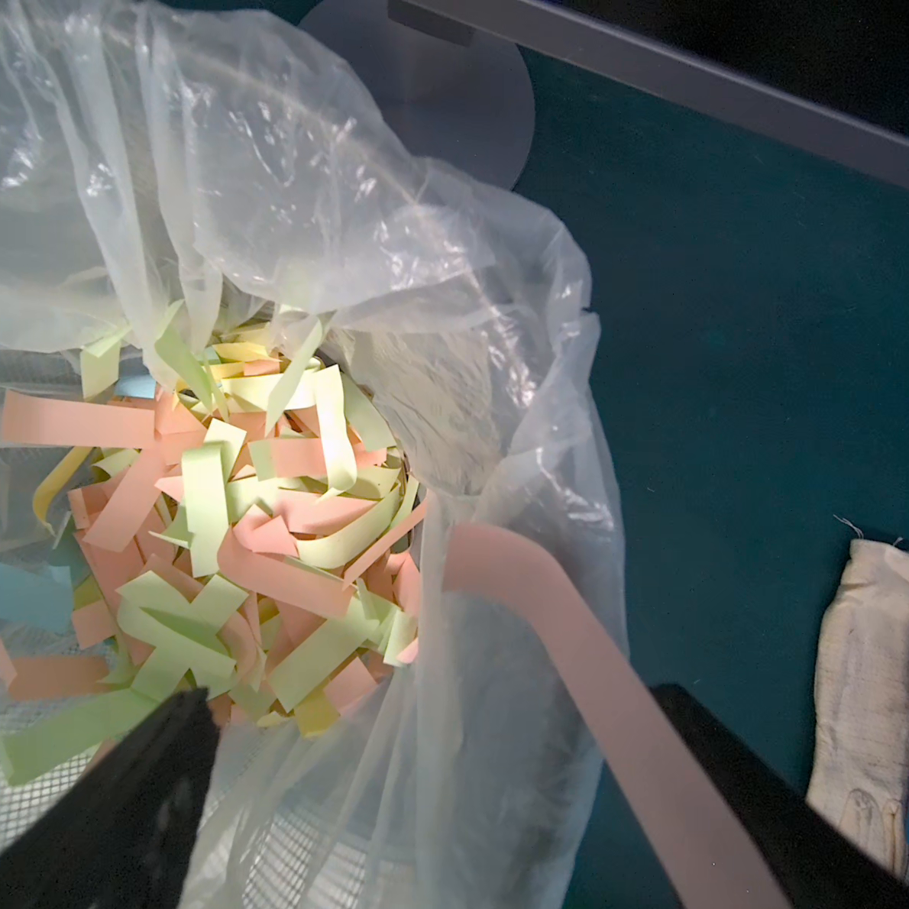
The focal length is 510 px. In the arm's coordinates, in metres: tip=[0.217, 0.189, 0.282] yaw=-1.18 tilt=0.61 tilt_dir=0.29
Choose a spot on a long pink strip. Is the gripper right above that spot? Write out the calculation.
Long pink strip: pixel (363, 561)
Going straight down, the gripper lands at: (403, 591)
Offset right in the picture ≈ -0.021 m
Offset up in the picture ≈ 0.014 m
Picture right, in the arm's axes = (cos(yaw), sin(yaw)) = (cos(-1.18), sin(-1.18)) = (0.381, -0.925)
Picture up, in the arm's axes = (-sin(yaw), cos(yaw)) = (0.925, 0.381)
Move = offset right × picture right + offset up × picture up = -0.021 × (0.381, -0.925) + 0.014 × (0.925, 0.381) = (0.005, 0.025) m
New position = tip + move = (0.217, 0.189) + (0.005, 0.025) = (0.222, 0.214) m
Distance to move = √(0.005² + 0.025²) = 0.025 m
Lined up (within 0.02 m)? 0.025 ≥ 0.02, so no
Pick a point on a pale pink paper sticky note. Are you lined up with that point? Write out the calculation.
Pale pink paper sticky note: pixel (113, 529)
Going straight down, the gripper lands at: (403, 591)
Offset right in the picture ≈ -0.146 m
Offset up in the picture ≈ 0.028 m
Picture right, in the arm's axes = (cos(yaw), sin(yaw)) = (cos(-1.18), sin(-1.18)) = (0.381, -0.925)
Picture up, in the arm's axes = (-sin(yaw), cos(yaw)) = (0.925, 0.381)
Move = offset right × picture right + offset up × picture up = -0.146 × (0.381, -0.925) + 0.028 × (0.925, 0.381) = (-0.030, 0.146) m
New position = tip + move = (0.217, 0.189) + (-0.030, 0.146) = (0.187, 0.335) m
Distance to move = √((-0.030)² + 0.146²) = 0.149 m
Lined up (within 0.02 m)? 0.149 ≥ 0.02, so no
